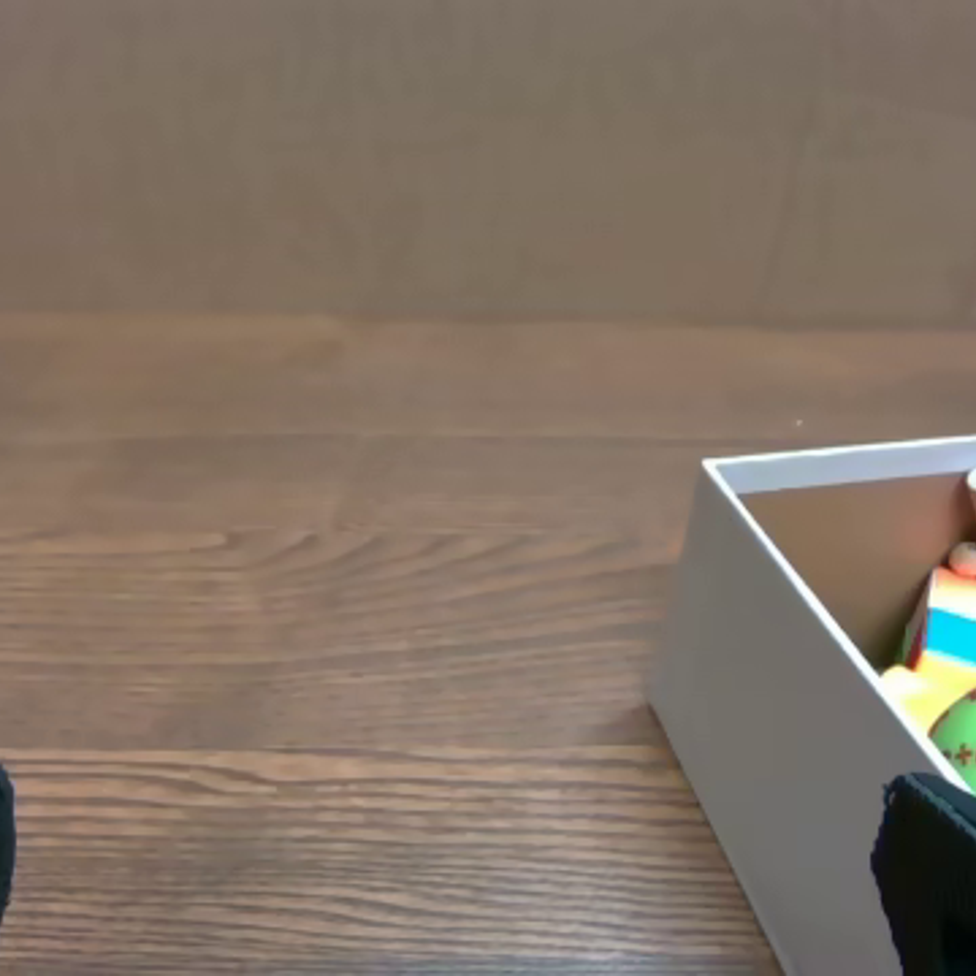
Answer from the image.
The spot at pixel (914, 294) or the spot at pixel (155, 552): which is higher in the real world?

spot at pixel (914, 294)

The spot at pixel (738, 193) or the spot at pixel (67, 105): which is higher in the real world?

spot at pixel (67, 105)

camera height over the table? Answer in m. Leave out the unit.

0.239

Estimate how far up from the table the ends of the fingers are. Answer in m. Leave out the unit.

0.157

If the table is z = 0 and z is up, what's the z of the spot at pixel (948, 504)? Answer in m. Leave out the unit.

0.079

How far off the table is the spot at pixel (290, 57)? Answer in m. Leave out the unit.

0.161

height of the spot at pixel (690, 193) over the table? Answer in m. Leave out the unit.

0.087

